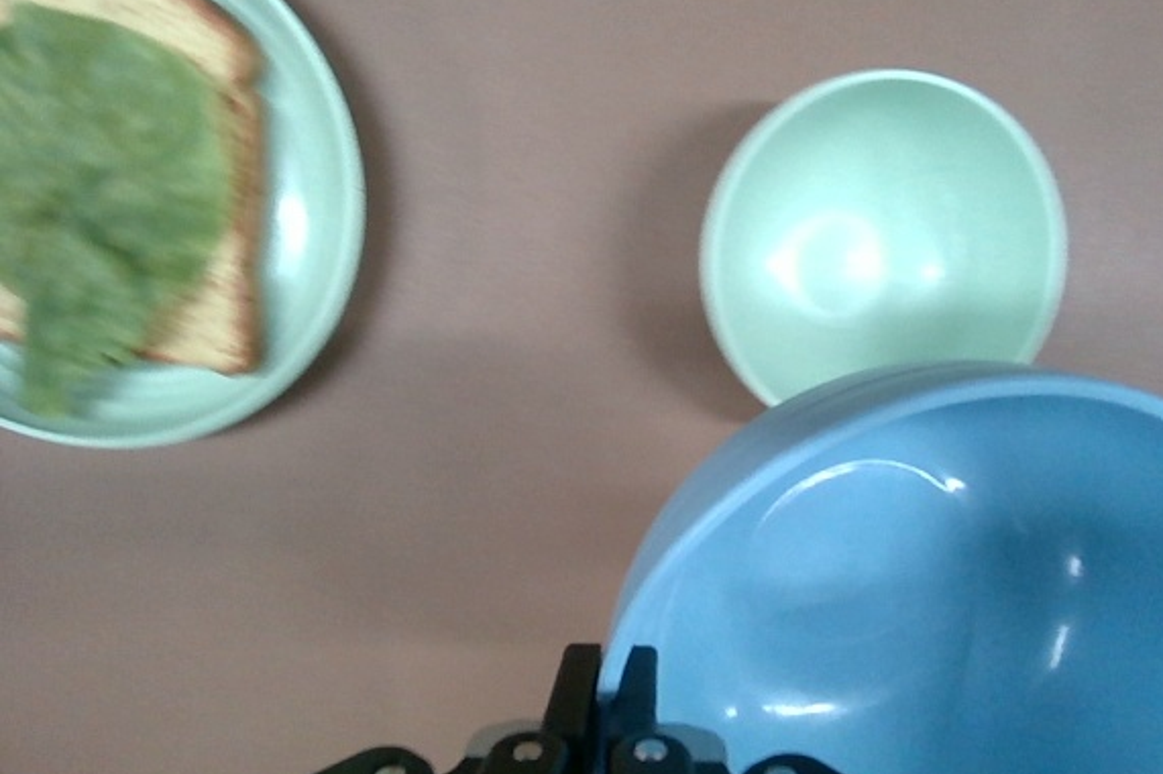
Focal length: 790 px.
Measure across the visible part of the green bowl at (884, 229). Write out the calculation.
Real size ≈ 13.6 cm
Opposite edges: (700, 258), (1058, 197)
Size in the image = √((1058 − 700)² + (258 − 197)²) = 363 px
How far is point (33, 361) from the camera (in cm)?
29.2
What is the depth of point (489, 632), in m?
0.360
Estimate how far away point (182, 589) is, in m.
0.346
